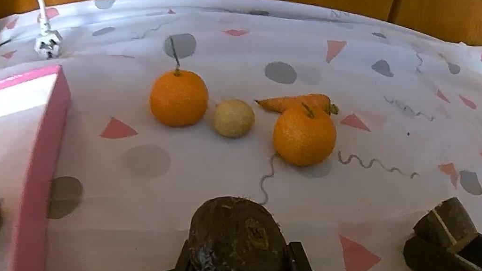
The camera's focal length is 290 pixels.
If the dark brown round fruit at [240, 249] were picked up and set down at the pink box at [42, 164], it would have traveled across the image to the left.
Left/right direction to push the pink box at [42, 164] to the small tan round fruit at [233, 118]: right.
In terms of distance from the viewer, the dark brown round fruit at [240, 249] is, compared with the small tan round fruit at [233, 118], closer.
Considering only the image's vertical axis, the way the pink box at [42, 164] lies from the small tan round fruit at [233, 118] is down.
